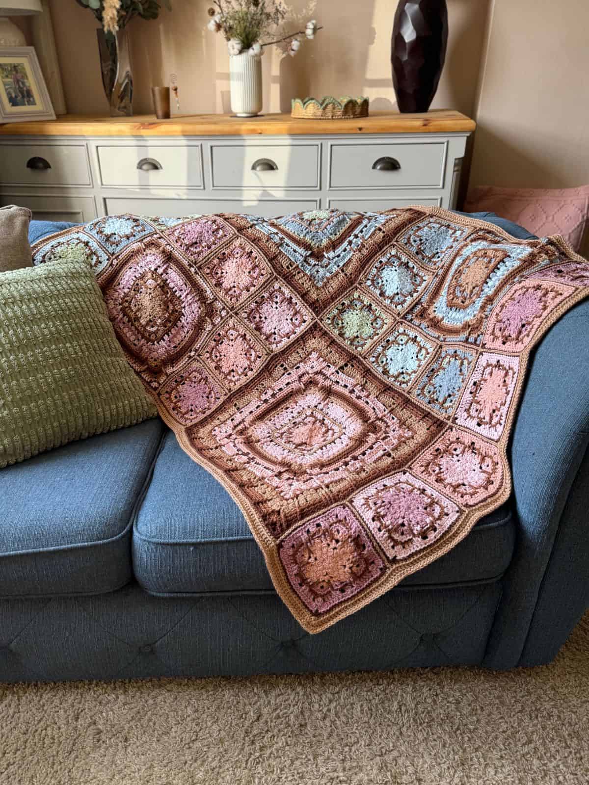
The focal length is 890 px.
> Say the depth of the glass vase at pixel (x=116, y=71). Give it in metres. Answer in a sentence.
The glass vase at pixel (x=116, y=71) lies at roughly 2.78 m from the camera.
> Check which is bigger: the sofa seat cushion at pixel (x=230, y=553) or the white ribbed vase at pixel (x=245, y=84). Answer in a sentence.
Comparing the sofa seat cushion at pixel (x=230, y=553) with the white ribbed vase at pixel (x=245, y=84) by longest dimension, the larger is the sofa seat cushion.
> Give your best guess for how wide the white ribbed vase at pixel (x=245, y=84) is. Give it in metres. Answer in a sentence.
The white ribbed vase at pixel (x=245, y=84) has a width of 0.10 m.
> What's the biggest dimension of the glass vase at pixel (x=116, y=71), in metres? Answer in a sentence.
The length of the glass vase at pixel (x=116, y=71) is about 0.26 m.
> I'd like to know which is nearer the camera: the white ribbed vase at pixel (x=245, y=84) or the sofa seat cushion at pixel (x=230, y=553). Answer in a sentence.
From the camera's viewpoint, the closer of the white ribbed vase at pixel (x=245, y=84) and the sofa seat cushion at pixel (x=230, y=553) is the sofa seat cushion.
